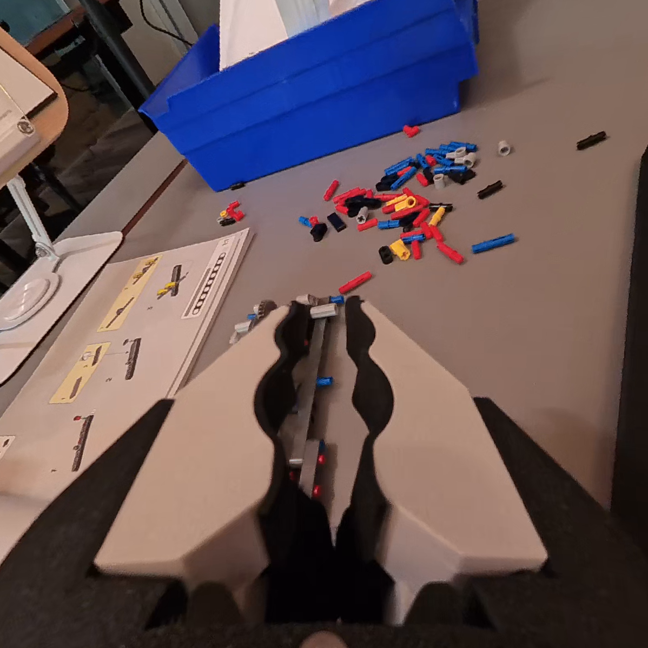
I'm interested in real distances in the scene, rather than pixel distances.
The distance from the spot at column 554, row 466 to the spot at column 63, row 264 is 59.4 centimetres.
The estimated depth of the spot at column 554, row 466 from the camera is 7.7 centimetres.
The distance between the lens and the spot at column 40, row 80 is 44.5 centimetres.
